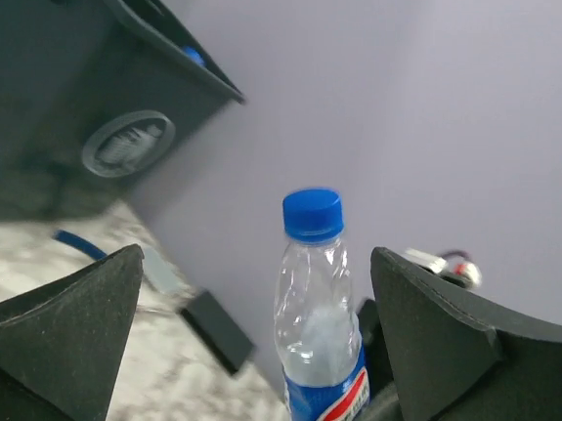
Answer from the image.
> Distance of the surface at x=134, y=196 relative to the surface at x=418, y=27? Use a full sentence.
distance from the surface at x=418, y=27 to the surface at x=134, y=196 is roughly 657 mm
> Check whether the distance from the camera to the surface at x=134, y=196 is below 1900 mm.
yep
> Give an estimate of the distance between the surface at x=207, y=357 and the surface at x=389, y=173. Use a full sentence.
The vector from the surface at x=207, y=357 to the surface at x=389, y=173 has a length of 464 mm.
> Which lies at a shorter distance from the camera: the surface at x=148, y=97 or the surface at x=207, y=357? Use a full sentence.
Depth-wise, of the surface at x=148, y=97 and the surface at x=207, y=357, the nearer is the surface at x=148, y=97.
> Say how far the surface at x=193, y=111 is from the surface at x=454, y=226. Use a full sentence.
Measured in 3D, the distance from the surface at x=193, y=111 to the surface at x=454, y=226 is 488 mm.
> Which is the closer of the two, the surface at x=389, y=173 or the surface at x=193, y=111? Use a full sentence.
Depth-wise, of the surface at x=389, y=173 and the surface at x=193, y=111, the nearer is the surface at x=193, y=111.
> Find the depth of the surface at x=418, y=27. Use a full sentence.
Looking through the camera, the surface at x=418, y=27 is about 678 mm away.
